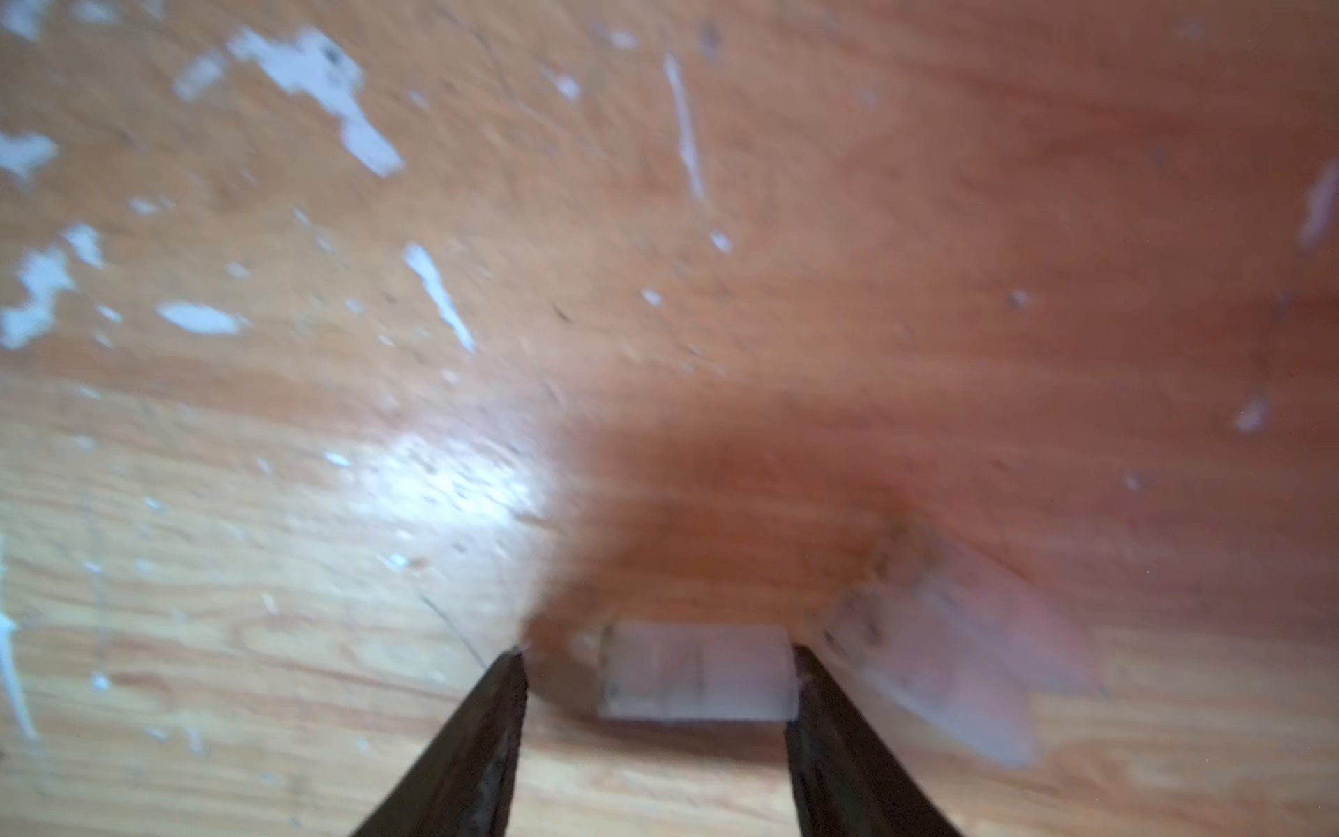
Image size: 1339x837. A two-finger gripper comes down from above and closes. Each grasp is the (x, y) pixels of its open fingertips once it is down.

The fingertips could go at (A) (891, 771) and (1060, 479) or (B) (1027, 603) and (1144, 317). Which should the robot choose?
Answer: A

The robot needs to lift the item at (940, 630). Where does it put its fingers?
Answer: [[907, 754], [1050, 506]]

